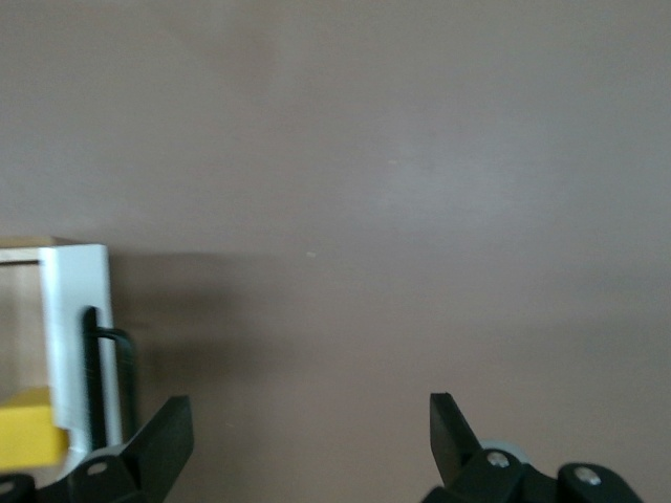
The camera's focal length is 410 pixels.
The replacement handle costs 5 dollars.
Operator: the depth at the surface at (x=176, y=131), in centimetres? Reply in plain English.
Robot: Roughly 48.7 cm from the viewpoint.
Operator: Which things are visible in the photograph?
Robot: Gripper fingers, a drawer with a black handle, a yellow object, and a plain surface.
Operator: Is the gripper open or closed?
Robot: The gripper is open, as its two fingers are spread well apart.
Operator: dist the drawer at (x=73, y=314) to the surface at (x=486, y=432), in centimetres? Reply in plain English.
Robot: Just about 49.1 cm.
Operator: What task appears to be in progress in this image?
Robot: The task is not certain, but it may involve opening or closing a drawer or handling the yellow object.
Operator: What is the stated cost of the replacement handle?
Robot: The stated cost of the replacement handle is 5 dollars.
